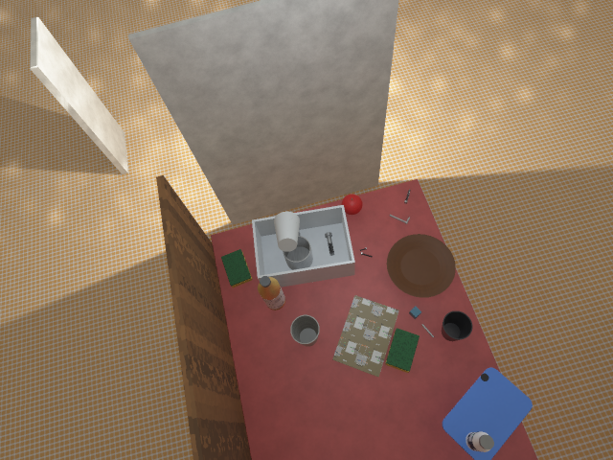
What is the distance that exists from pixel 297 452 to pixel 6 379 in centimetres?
158.6

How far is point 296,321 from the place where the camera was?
1324 mm

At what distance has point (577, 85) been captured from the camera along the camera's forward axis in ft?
8.121

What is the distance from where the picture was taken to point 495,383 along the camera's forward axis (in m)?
1.158

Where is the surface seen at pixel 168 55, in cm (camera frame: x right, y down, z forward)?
(-40.1, -50.7, 130.1)

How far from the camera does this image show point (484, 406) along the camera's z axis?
3.733ft

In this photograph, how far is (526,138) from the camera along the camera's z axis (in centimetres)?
236.5

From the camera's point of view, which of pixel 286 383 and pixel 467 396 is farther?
pixel 286 383

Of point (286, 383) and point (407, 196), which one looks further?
point (407, 196)

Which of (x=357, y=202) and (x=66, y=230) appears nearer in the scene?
(x=357, y=202)

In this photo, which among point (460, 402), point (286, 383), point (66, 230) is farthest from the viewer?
point (66, 230)

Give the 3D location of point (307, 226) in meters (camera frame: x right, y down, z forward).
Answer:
(0.005, -0.011, 1.535)

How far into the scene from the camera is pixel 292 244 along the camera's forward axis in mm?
1367

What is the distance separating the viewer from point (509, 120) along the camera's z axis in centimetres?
242.1

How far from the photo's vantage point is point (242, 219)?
2286mm

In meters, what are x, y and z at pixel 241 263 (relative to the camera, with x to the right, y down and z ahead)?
(-0.215, 0.110, 1.491)

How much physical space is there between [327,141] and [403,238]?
0.602 metres

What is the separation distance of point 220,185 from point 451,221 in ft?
3.693

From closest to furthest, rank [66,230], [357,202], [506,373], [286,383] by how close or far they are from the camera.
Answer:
[286,383], [357,202], [506,373], [66,230]

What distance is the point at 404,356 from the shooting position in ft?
4.303

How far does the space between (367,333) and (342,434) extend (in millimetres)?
296

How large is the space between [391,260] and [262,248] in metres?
0.432

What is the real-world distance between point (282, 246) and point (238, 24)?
25.65 inches
